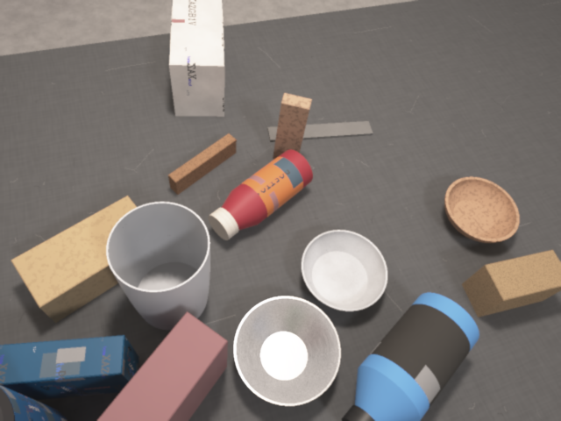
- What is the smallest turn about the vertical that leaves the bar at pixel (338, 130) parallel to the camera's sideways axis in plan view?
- 10°
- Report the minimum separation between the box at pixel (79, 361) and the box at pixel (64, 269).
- 35 mm
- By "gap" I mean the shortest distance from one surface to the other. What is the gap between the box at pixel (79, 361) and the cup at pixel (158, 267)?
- 24 mm
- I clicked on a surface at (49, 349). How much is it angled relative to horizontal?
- 0°
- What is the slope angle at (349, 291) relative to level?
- 0°
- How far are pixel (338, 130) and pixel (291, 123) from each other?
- 103 mm
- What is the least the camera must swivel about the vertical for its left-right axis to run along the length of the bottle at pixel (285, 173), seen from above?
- 45°
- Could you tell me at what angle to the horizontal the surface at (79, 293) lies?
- 90°
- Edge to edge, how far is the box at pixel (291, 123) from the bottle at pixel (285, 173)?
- 8 mm
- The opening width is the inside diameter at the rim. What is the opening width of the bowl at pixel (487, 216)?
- 74 mm
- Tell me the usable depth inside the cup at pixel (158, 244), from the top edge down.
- 100 mm
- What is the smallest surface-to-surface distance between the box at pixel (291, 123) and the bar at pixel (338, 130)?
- 11 mm
